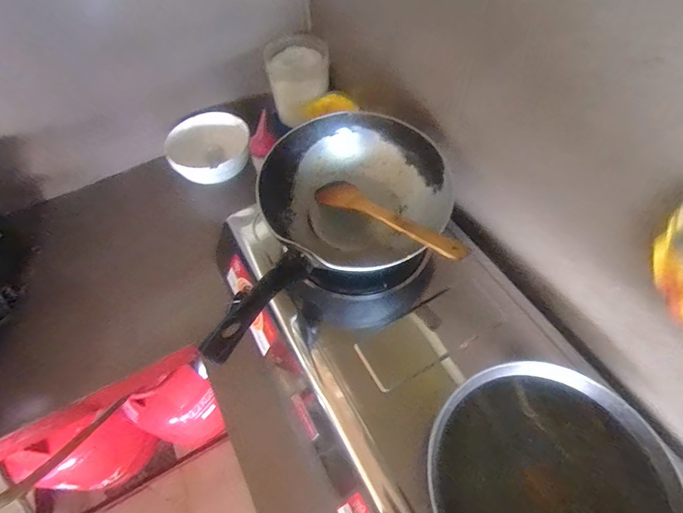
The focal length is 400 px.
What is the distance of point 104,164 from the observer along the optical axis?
0.998 m

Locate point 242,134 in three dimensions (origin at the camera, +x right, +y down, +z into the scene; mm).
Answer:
(-231, -283, 917)

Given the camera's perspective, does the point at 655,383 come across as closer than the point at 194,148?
Yes

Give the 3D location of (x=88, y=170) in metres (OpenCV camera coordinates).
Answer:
(-0.636, -0.216, 0.985)

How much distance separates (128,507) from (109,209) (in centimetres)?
112.1

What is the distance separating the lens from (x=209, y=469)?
1418 millimetres

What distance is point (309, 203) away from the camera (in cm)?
66.1

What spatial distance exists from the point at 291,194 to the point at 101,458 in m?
1.018

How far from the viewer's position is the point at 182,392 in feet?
3.474

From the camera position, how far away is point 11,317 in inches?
29.17

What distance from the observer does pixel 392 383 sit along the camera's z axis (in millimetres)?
648

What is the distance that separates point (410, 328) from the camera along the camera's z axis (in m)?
0.669

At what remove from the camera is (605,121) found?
395 mm

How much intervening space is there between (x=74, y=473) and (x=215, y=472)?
1.537ft

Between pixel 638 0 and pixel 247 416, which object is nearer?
pixel 638 0

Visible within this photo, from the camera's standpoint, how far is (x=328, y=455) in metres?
0.593

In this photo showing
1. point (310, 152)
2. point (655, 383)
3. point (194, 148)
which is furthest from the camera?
point (194, 148)

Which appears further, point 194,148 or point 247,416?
point 194,148

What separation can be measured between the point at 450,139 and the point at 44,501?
1.497 meters

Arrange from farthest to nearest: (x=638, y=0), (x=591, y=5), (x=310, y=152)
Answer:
(x=310, y=152)
(x=591, y=5)
(x=638, y=0)

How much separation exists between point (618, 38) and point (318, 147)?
0.420 metres

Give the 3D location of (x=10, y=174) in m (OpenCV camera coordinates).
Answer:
(-0.742, -0.184, 0.877)

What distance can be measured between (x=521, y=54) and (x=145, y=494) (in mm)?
1712
